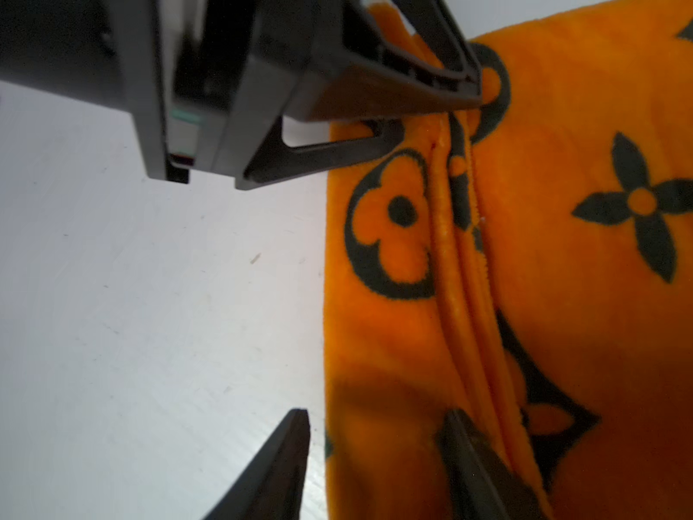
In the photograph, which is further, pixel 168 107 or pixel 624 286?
pixel 624 286

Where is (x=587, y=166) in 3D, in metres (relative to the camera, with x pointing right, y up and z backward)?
(0.107, 0.039, -0.119)

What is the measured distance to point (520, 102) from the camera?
0.436 ft

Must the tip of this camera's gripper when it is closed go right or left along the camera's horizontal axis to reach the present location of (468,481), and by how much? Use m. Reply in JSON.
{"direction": "right", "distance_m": 0.023}

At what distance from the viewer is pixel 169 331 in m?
0.19

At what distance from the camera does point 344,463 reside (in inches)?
3.72

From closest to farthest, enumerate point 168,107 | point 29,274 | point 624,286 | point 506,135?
point 168,107
point 624,286
point 506,135
point 29,274

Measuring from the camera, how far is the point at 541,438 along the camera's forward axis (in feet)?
0.34

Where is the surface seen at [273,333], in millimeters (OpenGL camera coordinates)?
(-39, -37, -165)

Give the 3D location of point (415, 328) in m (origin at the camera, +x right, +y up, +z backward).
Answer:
(0.026, -0.023, -0.105)

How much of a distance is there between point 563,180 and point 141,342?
245 millimetres

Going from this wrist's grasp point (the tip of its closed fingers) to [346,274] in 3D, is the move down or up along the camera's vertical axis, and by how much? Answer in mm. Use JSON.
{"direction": "up", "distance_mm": 45}

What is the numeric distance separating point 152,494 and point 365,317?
0.15 meters

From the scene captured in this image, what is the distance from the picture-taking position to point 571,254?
113mm

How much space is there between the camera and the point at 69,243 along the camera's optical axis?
0.23 metres

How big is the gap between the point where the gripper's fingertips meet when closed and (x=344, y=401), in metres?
0.01

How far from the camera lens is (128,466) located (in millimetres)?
174

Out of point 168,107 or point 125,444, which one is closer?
point 168,107

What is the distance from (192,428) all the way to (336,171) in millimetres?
149

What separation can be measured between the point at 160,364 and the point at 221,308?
0.05 meters

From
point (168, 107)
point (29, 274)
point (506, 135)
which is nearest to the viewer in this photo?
point (168, 107)

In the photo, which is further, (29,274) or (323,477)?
(29,274)

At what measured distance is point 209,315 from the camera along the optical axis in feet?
0.59

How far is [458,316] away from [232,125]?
9.5cm

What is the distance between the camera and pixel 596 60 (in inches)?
5.09

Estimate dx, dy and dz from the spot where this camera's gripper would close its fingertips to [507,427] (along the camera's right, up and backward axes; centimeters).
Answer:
(4.9, -0.6, -0.5)

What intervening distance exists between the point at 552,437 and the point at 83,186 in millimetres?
332
